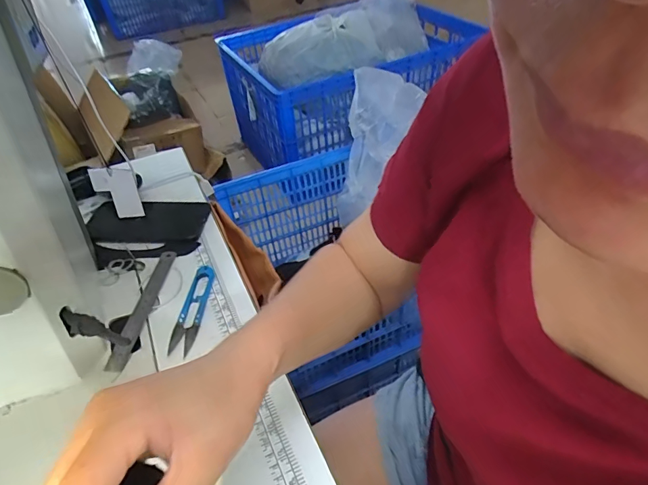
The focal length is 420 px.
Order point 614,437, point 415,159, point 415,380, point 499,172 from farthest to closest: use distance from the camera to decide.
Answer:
1. point 415,380
2. point 415,159
3. point 499,172
4. point 614,437

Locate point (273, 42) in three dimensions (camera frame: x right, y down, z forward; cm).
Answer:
(-19.1, -75.8, 159.4)

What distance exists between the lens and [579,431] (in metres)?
0.21

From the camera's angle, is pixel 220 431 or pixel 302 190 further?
pixel 302 190

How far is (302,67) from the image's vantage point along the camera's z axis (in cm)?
150.0

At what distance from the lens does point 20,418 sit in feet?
1.22

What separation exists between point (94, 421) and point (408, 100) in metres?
0.86

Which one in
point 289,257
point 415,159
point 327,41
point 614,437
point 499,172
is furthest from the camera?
point 327,41

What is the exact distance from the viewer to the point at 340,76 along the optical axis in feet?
4.97

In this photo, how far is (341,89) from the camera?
154.6cm

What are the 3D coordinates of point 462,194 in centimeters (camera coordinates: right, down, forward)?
(8.8, -3.1, 26.9)

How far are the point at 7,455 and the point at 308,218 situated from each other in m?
0.82

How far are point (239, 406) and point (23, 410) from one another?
11.04 inches

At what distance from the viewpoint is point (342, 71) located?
1511 millimetres

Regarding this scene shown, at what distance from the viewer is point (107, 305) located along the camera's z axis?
0.47 meters

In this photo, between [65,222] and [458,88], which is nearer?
[458,88]

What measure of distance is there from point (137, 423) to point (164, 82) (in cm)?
169.6

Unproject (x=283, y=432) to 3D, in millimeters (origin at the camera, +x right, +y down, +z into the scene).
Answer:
(-35, 164, 363)

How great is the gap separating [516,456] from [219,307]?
325 mm

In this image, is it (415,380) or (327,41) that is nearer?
(415,380)

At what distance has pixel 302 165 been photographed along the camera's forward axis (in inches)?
39.21

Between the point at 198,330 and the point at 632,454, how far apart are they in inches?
14.68

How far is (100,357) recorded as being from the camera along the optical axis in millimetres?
420
